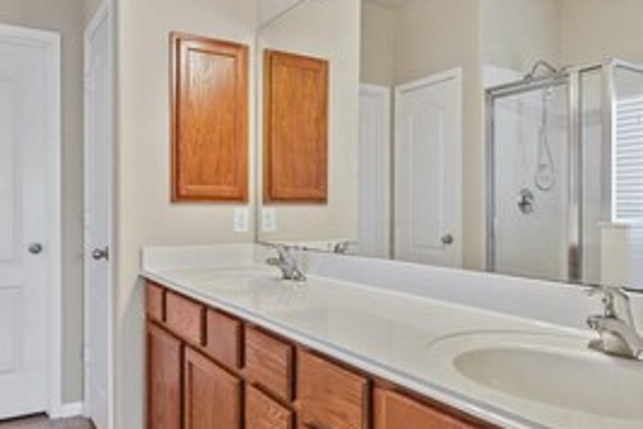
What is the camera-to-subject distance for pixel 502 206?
1503 mm

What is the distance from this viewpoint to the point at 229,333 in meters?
1.67

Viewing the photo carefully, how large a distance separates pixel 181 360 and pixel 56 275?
1463 millimetres

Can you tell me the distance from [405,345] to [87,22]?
8.97 feet

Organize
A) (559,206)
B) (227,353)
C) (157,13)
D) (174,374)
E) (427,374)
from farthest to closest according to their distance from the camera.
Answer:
1. (157,13)
2. (174,374)
3. (227,353)
4. (559,206)
5. (427,374)

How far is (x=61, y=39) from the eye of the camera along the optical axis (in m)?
3.15

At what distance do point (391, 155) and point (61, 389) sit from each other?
7.76 ft

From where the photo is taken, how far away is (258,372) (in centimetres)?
150

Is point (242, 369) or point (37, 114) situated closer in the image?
point (242, 369)

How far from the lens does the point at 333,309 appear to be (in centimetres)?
158

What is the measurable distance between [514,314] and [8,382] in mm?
2754

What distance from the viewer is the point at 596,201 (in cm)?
128

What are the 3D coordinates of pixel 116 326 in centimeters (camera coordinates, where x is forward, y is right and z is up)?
(251, -86, -47)

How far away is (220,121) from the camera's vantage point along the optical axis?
263cm

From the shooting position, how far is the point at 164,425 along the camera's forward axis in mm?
2240

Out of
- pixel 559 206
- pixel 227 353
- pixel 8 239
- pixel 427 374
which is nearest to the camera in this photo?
pixel 427 374

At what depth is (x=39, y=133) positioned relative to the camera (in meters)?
3.13

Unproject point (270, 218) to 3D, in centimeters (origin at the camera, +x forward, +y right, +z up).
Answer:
(264, -22, -1)

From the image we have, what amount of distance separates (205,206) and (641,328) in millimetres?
1916

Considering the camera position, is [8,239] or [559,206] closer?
[559,206]

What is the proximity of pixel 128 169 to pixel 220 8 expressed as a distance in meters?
0.86

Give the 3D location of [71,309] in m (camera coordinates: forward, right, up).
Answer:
(3.22, -1.35, -0.51)

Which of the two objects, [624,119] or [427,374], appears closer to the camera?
[427,374]
